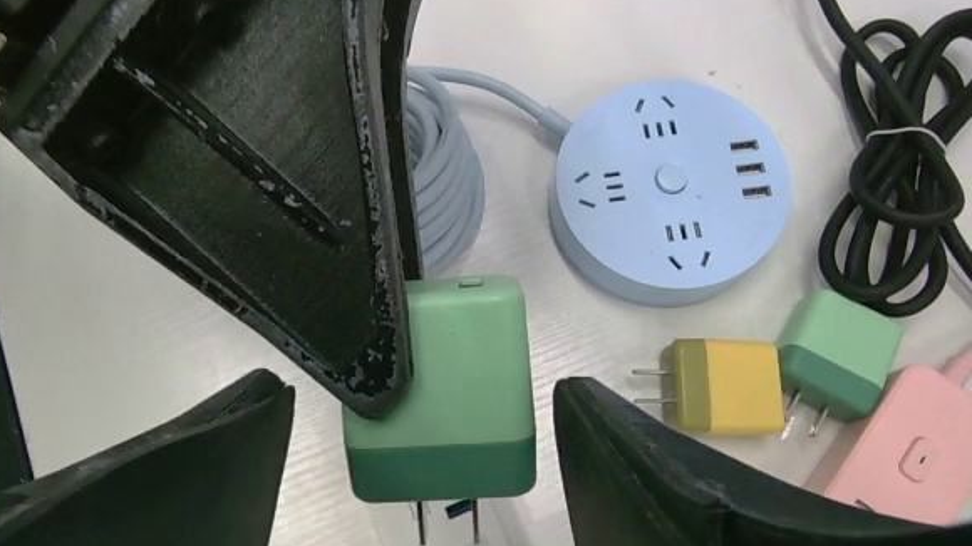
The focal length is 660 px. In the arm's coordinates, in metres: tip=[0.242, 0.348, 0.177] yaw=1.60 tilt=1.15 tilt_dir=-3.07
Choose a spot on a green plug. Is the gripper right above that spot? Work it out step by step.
Green plug: at (456, 439)
Where the gripper would land: (420, 387)
Offset right in the picture ≈ 0.009 m
Offset up in the picture ≈ -0.012 m
Picture right, in the arm's axes = (cos(yaw), sin(yaw)) = (cos(1.60), sin(1.60)) = (-0.029, 1.000)
Picture up, in the arm's axes = (-sin(yaw), cos(yaw)) = (-1.000, -0.029)
Move = offset right × picture right + offset up × picture up = 0.009 × (-0.029, 1.000) + (-0.012) × (-1.000, -0.029) = (0.012, 0.009) m
Goal = tip + move = (0.242, 0.348) + (0.012, 0.009) = (0.254, 0.357) m
Distance to move = √(0.012² + 0.009²) = 0.015 m
Lined up (within 0.02 m)? 0.015 < 0.02, so yes
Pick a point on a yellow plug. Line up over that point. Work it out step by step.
Yellow plug: at (721, 384)
Where the gripper would land: (420, 387)
Offset right in the picture ≈ 0.115 m
Offset up in the picture ≈ 0.023 m
Picture right, in the arm's axes = (cos(yaw), sin(yaw)) = (cos(1.60), sin(1.60)) = (-0.029, 1.000)
Picture up, in the arm's axes = (-sin(yaw), cos(yaw)) = (-1.000, -0.029)
Move = offset right × picture right + offset up × picture up = 0.115 × (-0.029, 1.000) + 0.023 × (-1.000, -0.029) = (-0.026, 0.114) m
Goal = tip + move = (0.242, 0.348) + (-0.026, 0.114) = (0.216, 0.462) m
Distance to move = √((-0.026)² + 0.114²) = 0.117 m
Lined up before the move (within 0.02 m)? 0.117 ≥ 0.02, so no
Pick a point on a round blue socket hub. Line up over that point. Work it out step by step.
Round blue socket hub: at (672, 196)
Where the gripper would land: (420, 387)
Offset right in the picture ≈ 0.101 m
Offset up in the picture ≈ 0.110 m
Picture right, in the arm's axes = (cos(yaw), sin(yaw)) = (cos(1.60), sin(1.60)) = (-0.029, 1.000)
Picture up, in the arm's axes = (-sin(yaw), cos(yaw)) = (-1.000, -0.029)
Move = offset right × picture right + offset up × picture up = 0.101 × (-0.029, 1.000) + 0.110 × (-1.000, -0.029) = (-0.113, 0.098) m
Goal = tip + move = (0.242, 0.348) + (-0.113, 0.098) = (0.129, 0.446) m
Distance to move = √((-0.113)² + 0.098²) = 0.150 m
Lined up before the move (within 0.02 m)? 0.150 ≥ 0.02, so no
